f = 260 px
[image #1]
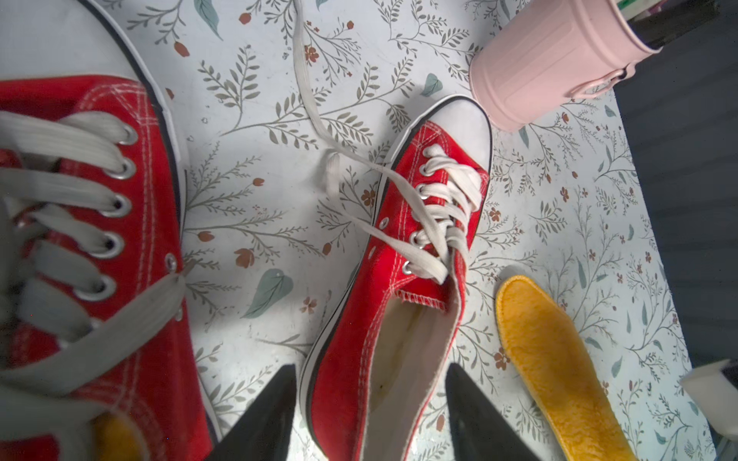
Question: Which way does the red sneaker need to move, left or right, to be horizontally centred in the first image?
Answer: right

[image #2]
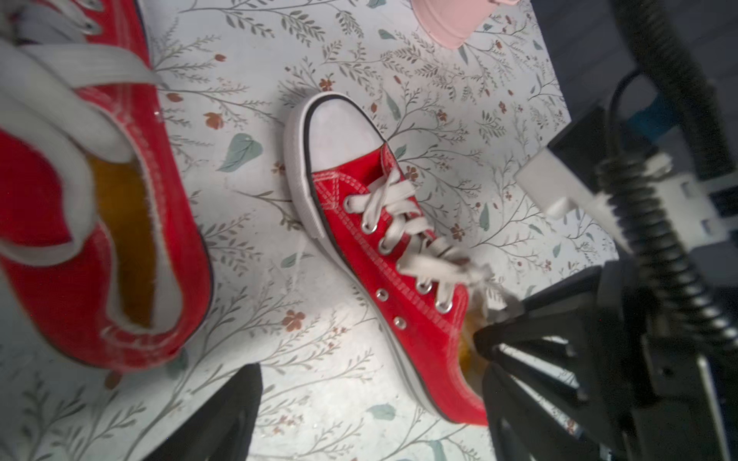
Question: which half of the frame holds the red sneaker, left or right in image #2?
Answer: left

